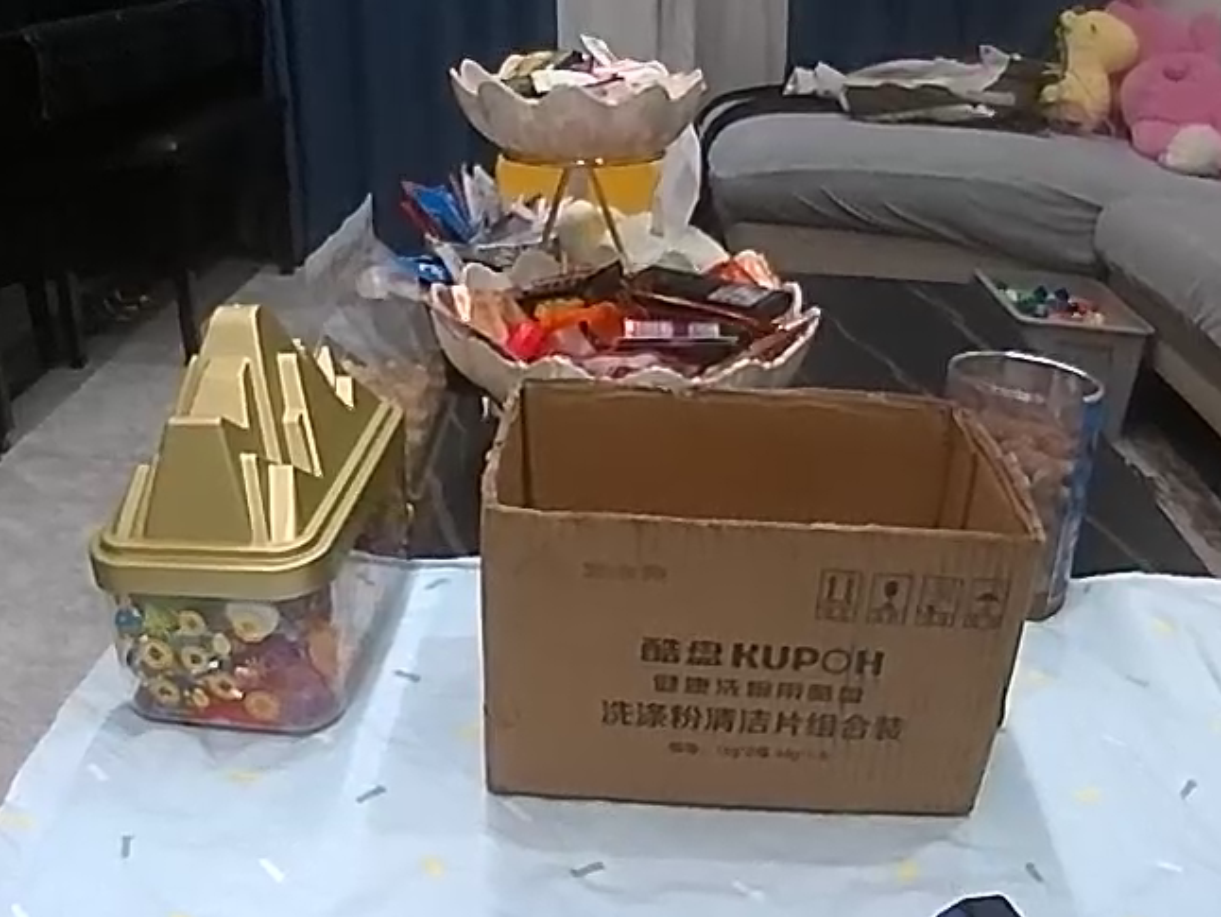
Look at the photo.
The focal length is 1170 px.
**Starting from the middle of the photo, should the arm slide right or left to avoid the gold lid?**
right

**Facing the same way as the lens, would the gold lid be off to your right or left?**
left

